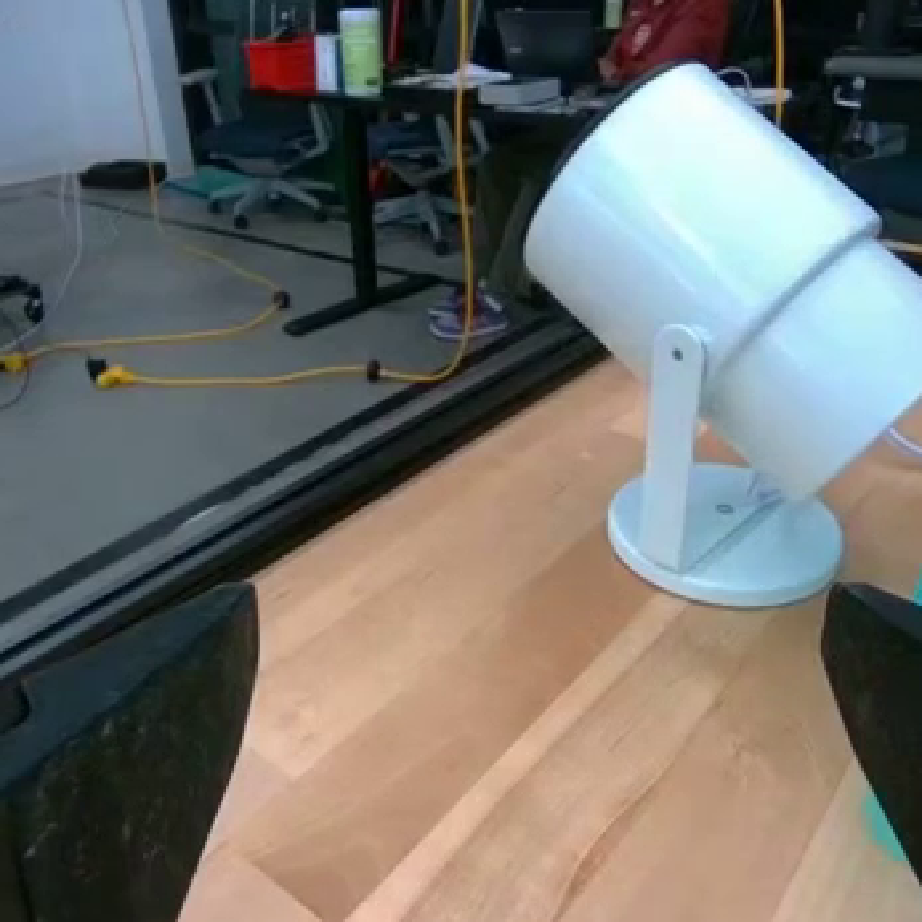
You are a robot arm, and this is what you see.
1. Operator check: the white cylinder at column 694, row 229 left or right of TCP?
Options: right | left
right
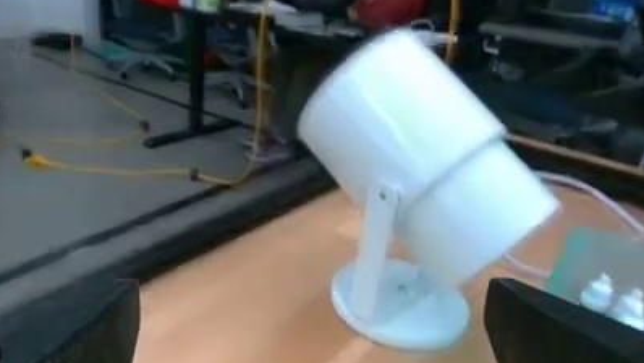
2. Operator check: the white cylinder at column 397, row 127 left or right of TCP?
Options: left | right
right
